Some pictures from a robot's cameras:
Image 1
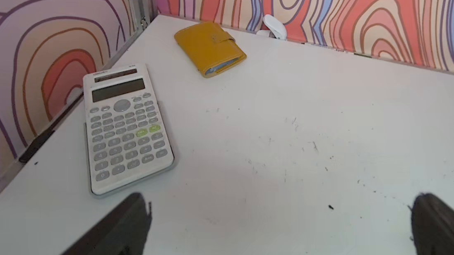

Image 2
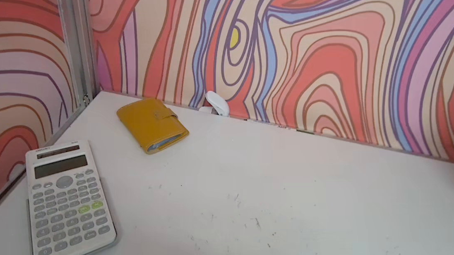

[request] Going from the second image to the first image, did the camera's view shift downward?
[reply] Yes
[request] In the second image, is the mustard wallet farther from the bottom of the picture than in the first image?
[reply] No
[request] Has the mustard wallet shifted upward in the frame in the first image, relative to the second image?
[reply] Yes
